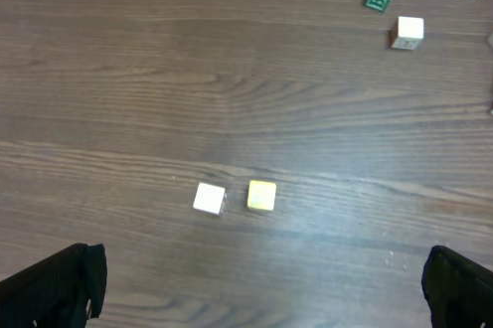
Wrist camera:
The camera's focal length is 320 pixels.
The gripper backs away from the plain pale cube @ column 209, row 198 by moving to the right.
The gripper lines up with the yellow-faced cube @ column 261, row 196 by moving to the right.
